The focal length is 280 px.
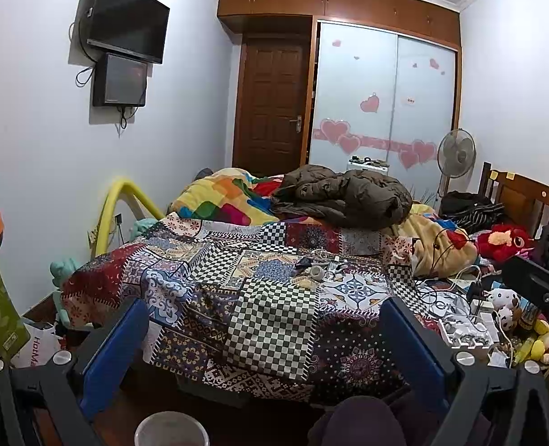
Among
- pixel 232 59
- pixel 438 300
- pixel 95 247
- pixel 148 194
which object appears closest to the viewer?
pixel 438 300

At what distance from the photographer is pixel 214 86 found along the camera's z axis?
8.548 ft

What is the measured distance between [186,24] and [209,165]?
5.005ft

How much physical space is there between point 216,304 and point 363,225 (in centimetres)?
61.8

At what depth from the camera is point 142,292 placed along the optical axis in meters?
0.597

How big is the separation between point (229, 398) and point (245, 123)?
302.6cm

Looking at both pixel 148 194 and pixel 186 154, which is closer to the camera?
pixel 148 194

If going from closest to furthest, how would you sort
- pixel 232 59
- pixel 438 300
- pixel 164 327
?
pixel 164 327
pixel 438 300
pixel 232 59

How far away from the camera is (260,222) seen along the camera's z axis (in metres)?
1.145

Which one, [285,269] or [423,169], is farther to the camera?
[423,169]

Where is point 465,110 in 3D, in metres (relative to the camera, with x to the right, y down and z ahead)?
(1.883, -1.097, 2.077)

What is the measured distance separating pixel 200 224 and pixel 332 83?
200.4 cm

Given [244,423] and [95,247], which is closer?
[244,423]

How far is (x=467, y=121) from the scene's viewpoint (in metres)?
2.051

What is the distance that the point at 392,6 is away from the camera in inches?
75.89

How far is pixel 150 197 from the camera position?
6.155 ft

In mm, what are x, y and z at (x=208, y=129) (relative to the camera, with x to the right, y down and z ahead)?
(-681, -973, 2703)

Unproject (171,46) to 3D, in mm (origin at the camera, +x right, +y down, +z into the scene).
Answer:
(-762, -1332, 1665)

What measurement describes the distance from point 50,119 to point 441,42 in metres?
3.212

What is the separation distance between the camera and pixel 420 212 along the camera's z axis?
1402 mm

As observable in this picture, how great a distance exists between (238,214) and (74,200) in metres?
0.868

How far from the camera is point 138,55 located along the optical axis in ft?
4.092

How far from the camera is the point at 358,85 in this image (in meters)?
2.316
